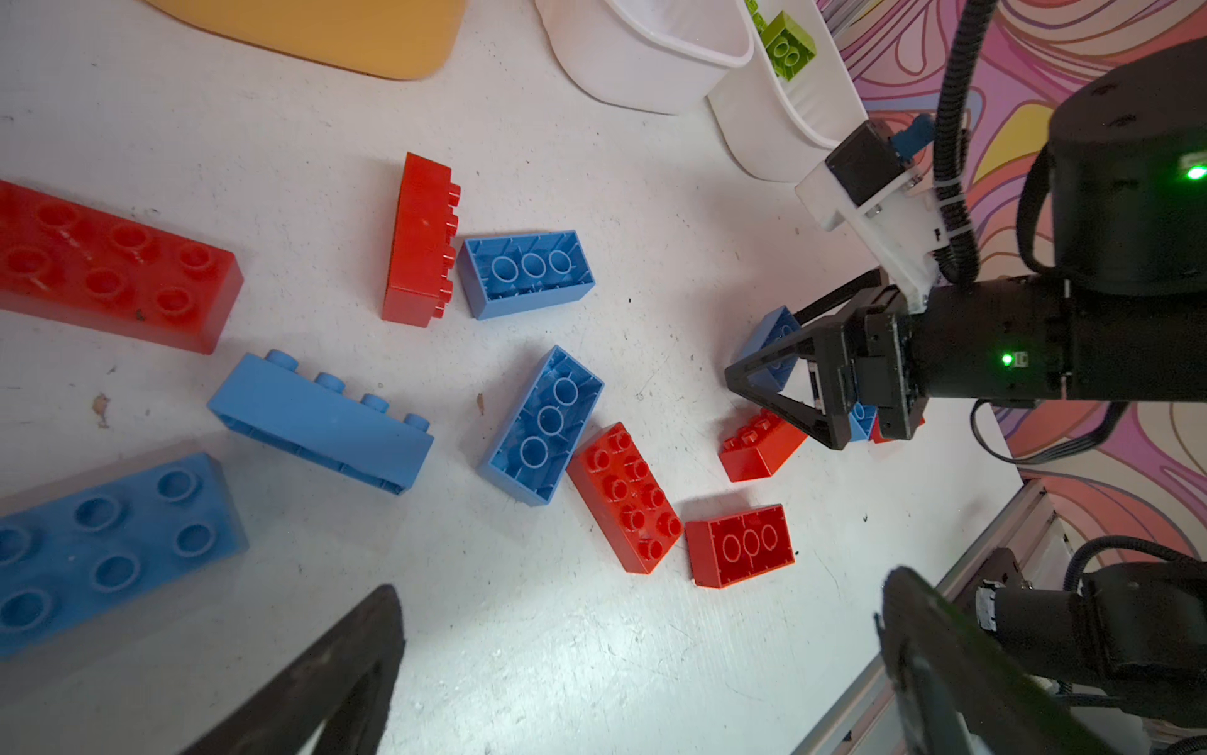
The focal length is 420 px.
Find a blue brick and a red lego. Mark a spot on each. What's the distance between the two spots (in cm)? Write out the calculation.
Blue brick: at (530, 452), depth: about 19.2 cm
Red lego: at (115, 271), depth: about 13.2 cm
Difference in the image plane: about 13.4 cm
Depth difference = 19.2 - 13.2 = 6.0 cm
Distance = sqrt(difference in the image plane^2 + depth difference^2) = sqrt(13.4^2 + 6.0^2) = 14.7 cm
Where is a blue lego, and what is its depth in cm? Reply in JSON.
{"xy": [299, 415], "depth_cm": 13.9}
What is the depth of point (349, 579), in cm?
15.8
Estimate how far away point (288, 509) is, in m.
0.155
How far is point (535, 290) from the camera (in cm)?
22.3
